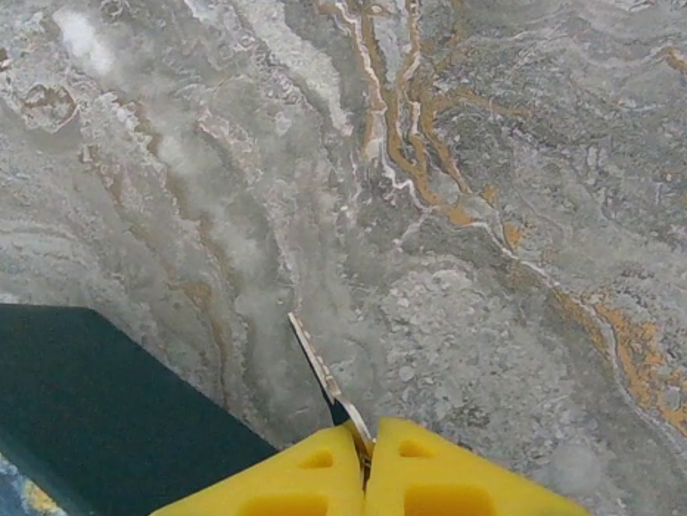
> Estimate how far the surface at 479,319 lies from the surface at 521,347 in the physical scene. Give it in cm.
Looks like 1.3 centimetres.
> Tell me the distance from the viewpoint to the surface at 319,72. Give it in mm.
Looks like 172 millimetres.
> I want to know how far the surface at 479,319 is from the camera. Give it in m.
It's roughly 0.152 metres from the lens.
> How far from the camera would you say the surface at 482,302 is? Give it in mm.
The camera is 153 millimetres from the surface at 482,302.
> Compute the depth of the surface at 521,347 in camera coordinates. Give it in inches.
About 5.9 inches.
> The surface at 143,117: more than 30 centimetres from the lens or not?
No.
